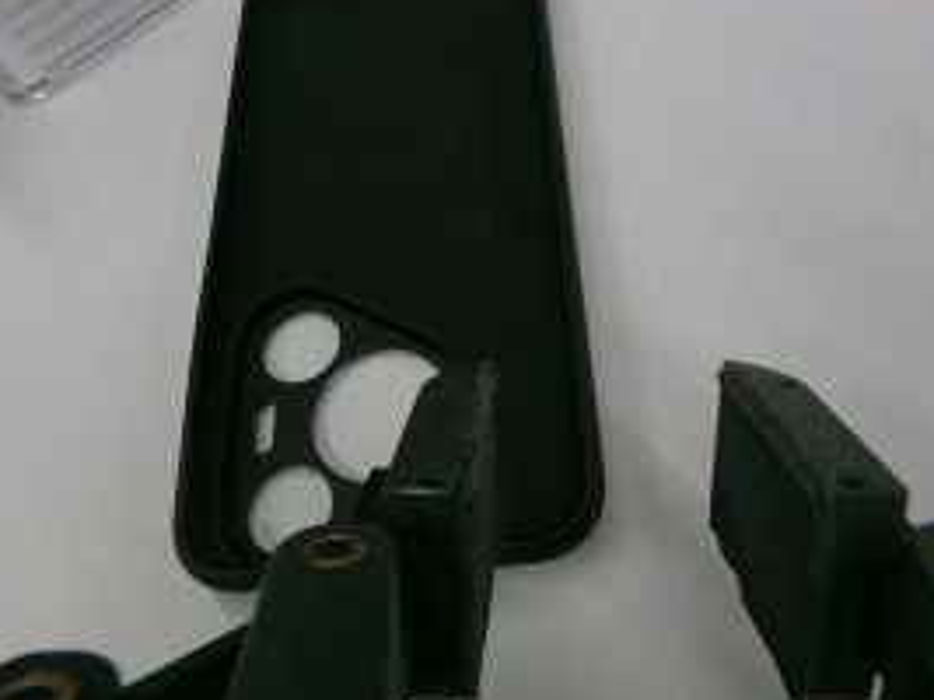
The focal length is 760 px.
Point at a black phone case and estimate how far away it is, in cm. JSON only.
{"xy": [397, 218], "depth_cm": 17.4}
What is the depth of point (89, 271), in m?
0.182
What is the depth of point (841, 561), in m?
0.070
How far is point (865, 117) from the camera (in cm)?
16.9
